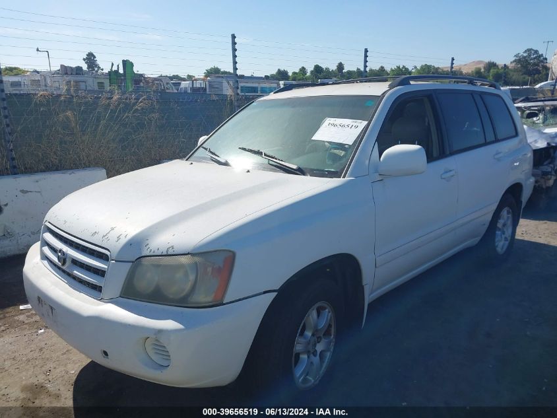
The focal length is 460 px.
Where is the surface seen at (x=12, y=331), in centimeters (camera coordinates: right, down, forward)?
(-218, 100, 379)

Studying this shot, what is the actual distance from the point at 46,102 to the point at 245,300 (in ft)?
21.7

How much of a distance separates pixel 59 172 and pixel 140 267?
419cm

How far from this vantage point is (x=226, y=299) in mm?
2201

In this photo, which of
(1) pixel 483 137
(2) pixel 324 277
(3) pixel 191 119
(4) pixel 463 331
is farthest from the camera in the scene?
(3) pixel 191 119

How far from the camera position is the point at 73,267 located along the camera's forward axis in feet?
8.47

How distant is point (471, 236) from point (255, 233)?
2.76m

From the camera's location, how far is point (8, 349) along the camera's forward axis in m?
3.52

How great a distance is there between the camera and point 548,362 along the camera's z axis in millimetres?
3240

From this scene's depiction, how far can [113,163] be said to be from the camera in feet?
26.3

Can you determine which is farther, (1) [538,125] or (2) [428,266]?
(1) [538,125]

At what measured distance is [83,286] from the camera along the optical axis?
2.48 metres

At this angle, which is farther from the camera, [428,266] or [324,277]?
[428,266]

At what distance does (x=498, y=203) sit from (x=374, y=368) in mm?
2419

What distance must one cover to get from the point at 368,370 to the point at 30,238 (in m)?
4.42

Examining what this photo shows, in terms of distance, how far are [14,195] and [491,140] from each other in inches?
208

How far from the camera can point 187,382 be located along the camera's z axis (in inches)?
86.8

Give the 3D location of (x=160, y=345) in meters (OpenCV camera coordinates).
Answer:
(-0.55, 0.64, 2.17)

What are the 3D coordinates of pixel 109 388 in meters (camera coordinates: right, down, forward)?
(-1.10, 1.16, 3.00)

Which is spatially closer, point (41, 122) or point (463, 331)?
point (463, 331)

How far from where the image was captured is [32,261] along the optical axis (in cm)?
299

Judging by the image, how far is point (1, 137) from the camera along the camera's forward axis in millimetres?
6770

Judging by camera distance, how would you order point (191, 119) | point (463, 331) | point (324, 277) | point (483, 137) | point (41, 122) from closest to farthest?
1. point (324, 277)
2. point (463, 331)
3. point (483, 137)
4. point (41, 122)
5. point (191, 119)
